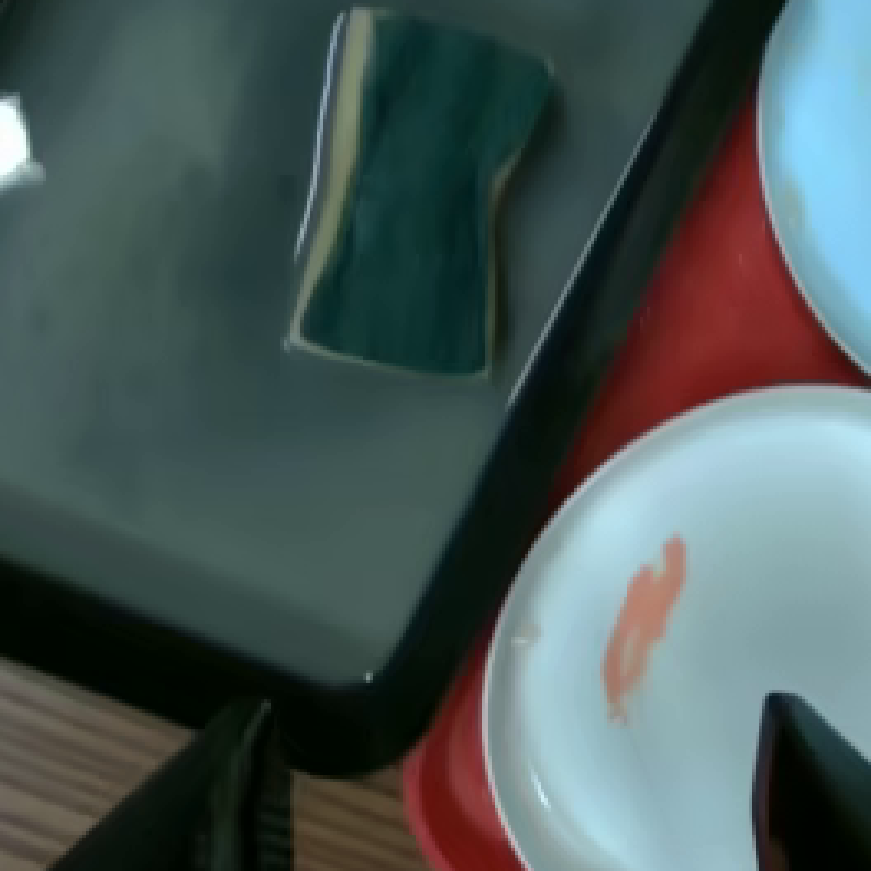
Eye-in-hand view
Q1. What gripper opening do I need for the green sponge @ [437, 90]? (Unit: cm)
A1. About 4.7 centimeters, judging by the image.

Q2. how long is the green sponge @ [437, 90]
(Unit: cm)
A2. 8.6 centimeters or so.

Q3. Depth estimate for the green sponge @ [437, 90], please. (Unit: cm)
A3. About 26.9 centimeters from the camera.

